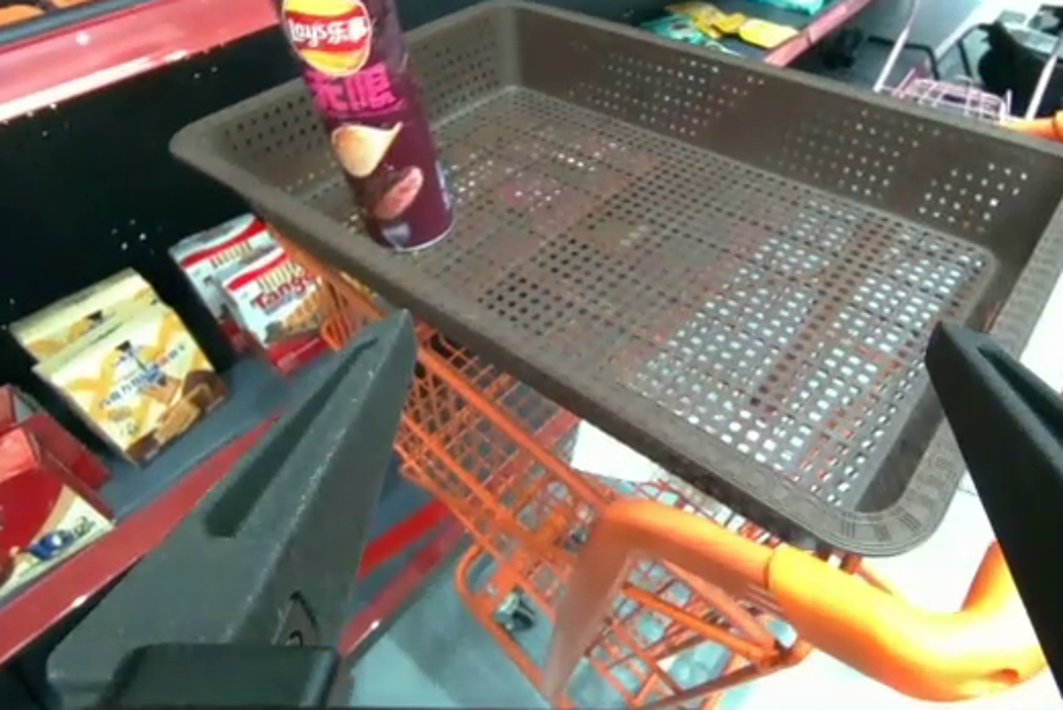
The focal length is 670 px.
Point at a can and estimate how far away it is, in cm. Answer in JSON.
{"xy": [338, 21], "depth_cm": 37.8}
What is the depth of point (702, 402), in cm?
41.0
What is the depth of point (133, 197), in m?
0.74
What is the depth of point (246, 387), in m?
0.80
